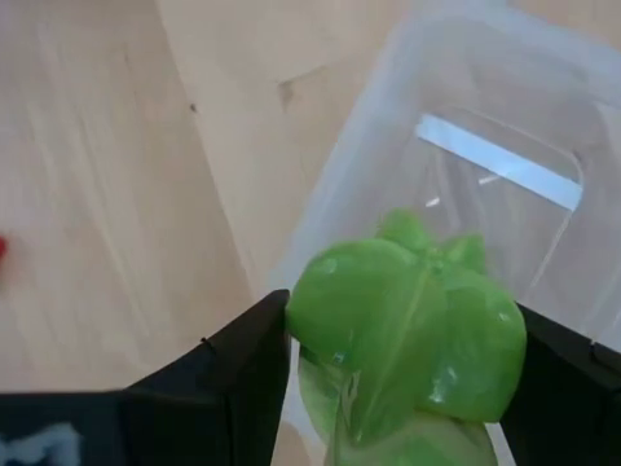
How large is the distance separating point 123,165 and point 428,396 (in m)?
0.21

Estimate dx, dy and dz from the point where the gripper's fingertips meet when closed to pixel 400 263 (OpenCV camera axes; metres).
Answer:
(-0.001, -0.013, -0.026)

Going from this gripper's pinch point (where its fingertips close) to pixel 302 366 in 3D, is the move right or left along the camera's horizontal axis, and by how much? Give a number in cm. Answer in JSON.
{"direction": "left", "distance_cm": 2.1}

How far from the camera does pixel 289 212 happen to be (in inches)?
8.47

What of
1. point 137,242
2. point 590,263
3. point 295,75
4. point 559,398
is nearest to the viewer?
point 559,398

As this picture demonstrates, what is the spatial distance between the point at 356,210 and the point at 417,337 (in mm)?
135

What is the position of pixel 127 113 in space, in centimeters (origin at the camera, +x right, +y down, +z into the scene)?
(-9.9, -6.5, 23.5)

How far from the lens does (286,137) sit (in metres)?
0.21

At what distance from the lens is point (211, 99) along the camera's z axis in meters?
0.22

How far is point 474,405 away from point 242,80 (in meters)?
0.19

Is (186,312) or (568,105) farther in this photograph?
(186,312)

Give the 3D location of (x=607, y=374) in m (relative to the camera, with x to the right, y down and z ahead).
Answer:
(0.044, 0.021, 0.058)

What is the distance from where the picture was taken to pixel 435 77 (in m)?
0.20

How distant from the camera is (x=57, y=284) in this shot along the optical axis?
0.807 feet

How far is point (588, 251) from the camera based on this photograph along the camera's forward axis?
7.17 inches

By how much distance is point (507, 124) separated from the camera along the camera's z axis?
191 mm

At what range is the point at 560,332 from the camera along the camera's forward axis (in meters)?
0.07

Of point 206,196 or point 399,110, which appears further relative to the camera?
point 206,196

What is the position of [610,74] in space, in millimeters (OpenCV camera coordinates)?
(137, -73, 180)

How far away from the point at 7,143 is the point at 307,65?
7.09 inches

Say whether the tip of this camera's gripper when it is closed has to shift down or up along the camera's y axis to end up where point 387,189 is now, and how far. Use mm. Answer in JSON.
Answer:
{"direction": "up", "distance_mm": 40}

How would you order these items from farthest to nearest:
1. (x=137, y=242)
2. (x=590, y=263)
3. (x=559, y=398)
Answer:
(x=137, y=242) > (x=590, y=263) > (x=559, y=398)

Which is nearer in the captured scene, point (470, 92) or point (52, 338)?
point (470, 92)

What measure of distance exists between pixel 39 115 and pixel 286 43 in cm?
14.8

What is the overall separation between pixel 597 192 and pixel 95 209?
0.842 feet

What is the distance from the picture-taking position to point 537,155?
18.8 cm

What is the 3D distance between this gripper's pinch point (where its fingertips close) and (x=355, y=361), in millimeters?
29
